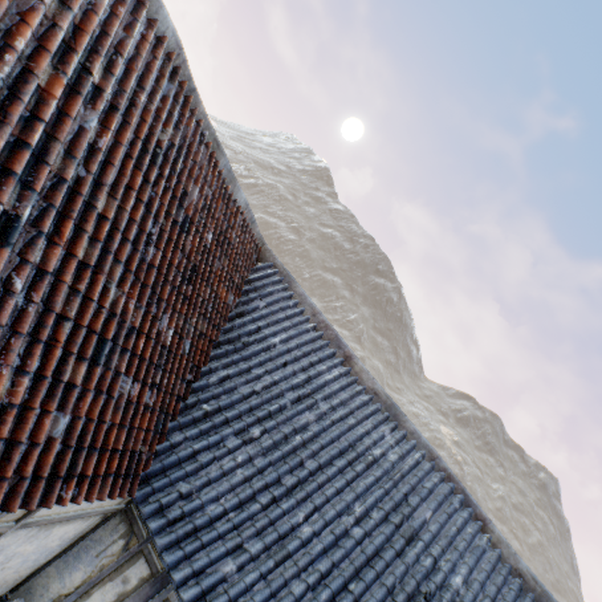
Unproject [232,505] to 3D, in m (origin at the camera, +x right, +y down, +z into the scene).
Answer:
(-0.78, 2.29, 4.97)

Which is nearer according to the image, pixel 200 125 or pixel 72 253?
pixel 72 253

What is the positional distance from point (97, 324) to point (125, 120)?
1804mm

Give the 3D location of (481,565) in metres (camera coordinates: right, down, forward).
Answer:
(2.35, 3.42, 5.86)

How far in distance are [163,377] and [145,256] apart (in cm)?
150

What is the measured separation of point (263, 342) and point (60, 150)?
436 cm

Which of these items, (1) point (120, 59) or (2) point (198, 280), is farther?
(2) point (198, 280)

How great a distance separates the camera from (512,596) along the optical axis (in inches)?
225

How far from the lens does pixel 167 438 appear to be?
5163 millimetres

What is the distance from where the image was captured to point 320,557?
5.08 metres

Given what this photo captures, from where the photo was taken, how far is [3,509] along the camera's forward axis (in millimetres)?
2947

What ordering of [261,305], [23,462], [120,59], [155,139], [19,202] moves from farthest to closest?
1. [261,305]
2. [155,139]
3. [120,59]
4. [23,462]
5. [19,202]

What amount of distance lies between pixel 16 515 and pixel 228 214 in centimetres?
441

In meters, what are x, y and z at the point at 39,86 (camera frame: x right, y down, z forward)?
(-1.77, -1.45, 2.73)

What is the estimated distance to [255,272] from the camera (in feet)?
25.5

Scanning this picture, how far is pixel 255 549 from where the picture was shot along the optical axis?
15.7ft

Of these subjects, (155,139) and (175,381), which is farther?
(175,381)

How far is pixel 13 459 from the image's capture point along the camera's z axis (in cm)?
292

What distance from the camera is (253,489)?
5188 millimetres

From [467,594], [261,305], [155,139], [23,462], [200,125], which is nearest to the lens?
[23,462]

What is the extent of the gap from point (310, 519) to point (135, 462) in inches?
87.1

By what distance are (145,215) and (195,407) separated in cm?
266

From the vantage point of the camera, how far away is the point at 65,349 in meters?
3.31
